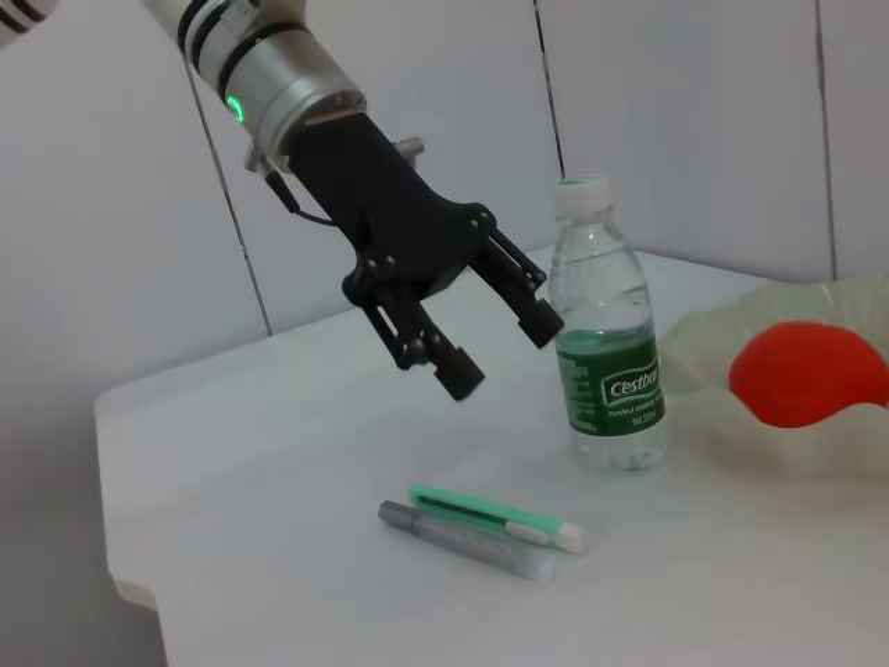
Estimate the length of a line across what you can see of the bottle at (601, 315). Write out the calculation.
Physical size ~ 17.7 cm
Opposite edges: (583, 178), (623, 470)
Size in pixels = sqrt((623 - 583)**2 + (470 - 178)**2) = 295 px
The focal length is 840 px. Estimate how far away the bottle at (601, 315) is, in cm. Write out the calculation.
Distance = focal length * physical size / size in pixels = 840 * 17.7 / 295 = 50.4 cm
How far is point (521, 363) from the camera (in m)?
0.721
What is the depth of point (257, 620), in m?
0.451
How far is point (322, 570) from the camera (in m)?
0.482
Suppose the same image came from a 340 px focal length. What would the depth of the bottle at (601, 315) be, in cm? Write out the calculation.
Distance = focal length * physical size / size in pixels = 340 * 17.7 / 295 = 20.4 cm
